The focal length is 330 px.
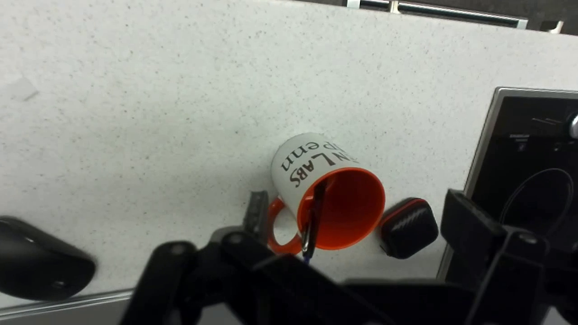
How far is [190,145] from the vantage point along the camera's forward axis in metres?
0.330

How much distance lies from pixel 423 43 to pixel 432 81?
0.151 feet

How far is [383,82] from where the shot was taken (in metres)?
0.367

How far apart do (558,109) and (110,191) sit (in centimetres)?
57.3

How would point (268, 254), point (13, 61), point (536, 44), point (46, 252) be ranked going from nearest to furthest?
point (268, 254)
point (13, 61)
point (46, 252)
point (536, 44)

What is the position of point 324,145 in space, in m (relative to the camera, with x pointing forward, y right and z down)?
(0.326, 0.034, -0.018)

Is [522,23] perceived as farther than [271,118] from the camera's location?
Yes

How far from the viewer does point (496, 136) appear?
17.55 inches

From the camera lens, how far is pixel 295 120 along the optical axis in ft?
1.158

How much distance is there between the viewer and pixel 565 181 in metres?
0.526

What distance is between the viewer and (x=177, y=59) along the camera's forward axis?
0.298 meters

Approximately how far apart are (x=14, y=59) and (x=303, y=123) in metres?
0.255

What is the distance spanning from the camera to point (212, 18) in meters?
0.293

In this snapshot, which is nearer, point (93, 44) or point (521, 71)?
point (93, 44)

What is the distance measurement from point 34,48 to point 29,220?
0.158 meters

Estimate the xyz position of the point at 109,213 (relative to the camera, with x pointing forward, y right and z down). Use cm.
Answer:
(33.1, -18.1, 5.0)

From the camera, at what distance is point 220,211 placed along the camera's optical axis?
14.45 inches

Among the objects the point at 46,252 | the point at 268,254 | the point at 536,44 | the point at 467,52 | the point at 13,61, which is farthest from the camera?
the point at 536,44

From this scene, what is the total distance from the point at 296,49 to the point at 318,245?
189mm

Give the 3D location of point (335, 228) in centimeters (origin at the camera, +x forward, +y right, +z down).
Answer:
(32.7, 4.4, 6.4)

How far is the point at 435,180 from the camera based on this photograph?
44.5 cm

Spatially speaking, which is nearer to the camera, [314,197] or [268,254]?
[268,254]

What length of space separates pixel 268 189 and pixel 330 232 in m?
0.092
